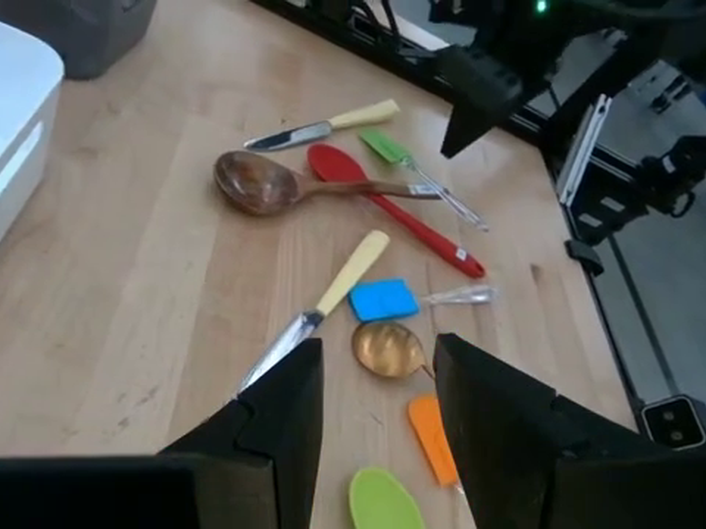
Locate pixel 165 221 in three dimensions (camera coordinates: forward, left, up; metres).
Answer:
(0.325, 0.131, 0.030)

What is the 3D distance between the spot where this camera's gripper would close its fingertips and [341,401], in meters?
0.217

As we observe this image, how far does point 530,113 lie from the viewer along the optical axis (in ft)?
2.329

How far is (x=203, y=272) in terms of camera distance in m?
0.318

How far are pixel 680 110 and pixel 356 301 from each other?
4526 millimetres

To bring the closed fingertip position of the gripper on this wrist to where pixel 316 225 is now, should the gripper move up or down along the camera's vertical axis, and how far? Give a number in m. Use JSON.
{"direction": "up", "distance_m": 0.053}

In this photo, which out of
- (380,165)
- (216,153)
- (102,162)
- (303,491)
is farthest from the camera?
(380,165)

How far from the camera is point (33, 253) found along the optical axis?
0.878 feet

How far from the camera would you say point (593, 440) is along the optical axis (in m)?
0.062

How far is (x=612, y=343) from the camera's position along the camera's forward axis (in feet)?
1.685

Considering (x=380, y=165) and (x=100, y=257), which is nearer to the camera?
(x=100, y=257)

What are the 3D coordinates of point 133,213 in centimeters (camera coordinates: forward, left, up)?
(31.6, 15.0, 3.4)

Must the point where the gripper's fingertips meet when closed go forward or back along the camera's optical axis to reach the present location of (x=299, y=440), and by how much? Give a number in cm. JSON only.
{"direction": "back", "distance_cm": 3.7}

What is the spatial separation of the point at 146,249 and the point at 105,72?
173 mm

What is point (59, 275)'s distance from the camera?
10.56 inches

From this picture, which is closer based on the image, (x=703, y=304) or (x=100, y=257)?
(x=100, y=257)

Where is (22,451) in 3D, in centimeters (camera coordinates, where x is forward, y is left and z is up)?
(21.5, 15.6, -8.9)

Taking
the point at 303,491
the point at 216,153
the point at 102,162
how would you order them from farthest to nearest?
the point at 216,153
the point at 102,162
the point at 303,491

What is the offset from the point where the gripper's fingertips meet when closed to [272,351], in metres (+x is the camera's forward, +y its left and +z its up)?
(0.198, 0.057, -0.037)

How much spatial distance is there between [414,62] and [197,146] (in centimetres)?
34.5

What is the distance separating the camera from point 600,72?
25.00 inches

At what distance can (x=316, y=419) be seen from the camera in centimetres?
9.0

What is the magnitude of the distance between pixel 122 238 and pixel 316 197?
16.8cm

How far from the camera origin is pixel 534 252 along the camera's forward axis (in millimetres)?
541

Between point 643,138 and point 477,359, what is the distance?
404.1 cm

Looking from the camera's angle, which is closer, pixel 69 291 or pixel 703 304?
pixel 69 291

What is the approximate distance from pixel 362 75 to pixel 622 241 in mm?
2674
